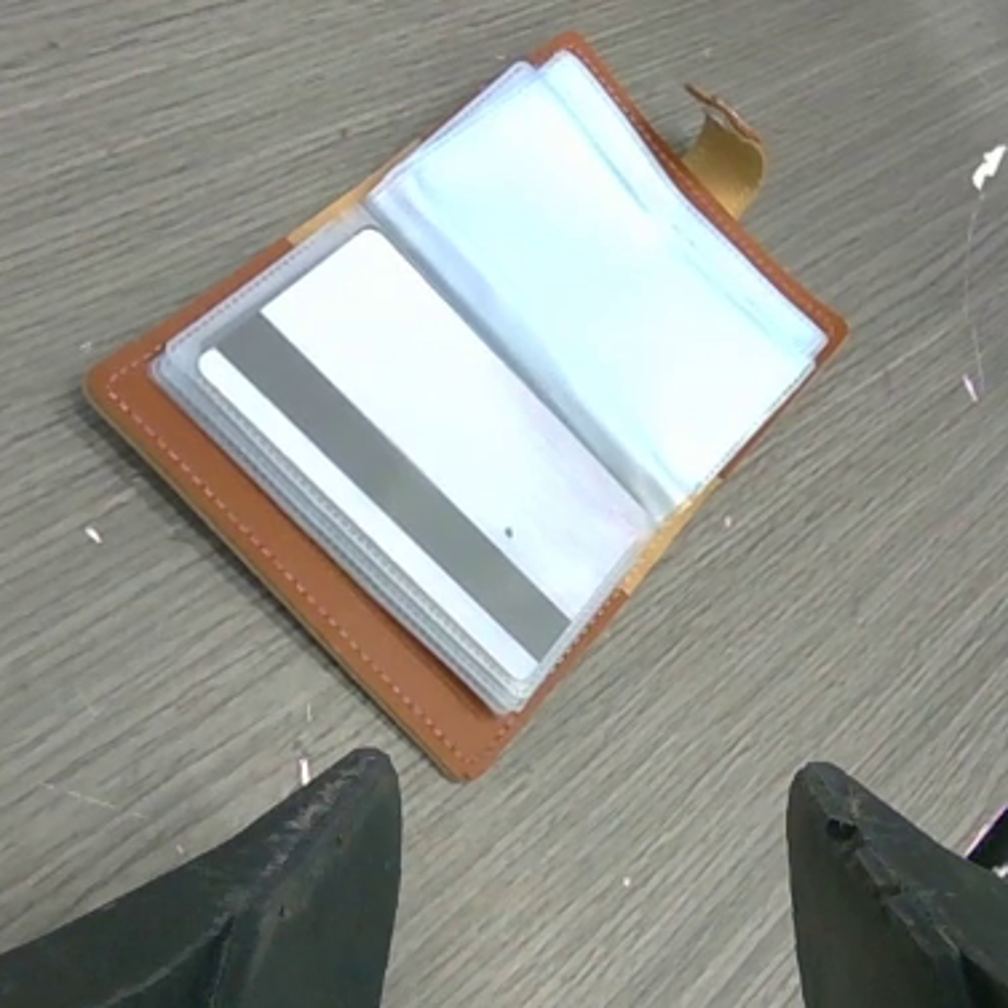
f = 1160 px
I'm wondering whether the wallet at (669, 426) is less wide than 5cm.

no

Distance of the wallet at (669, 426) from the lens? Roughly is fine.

The wallet at (669, 426) sits about 26cm away.

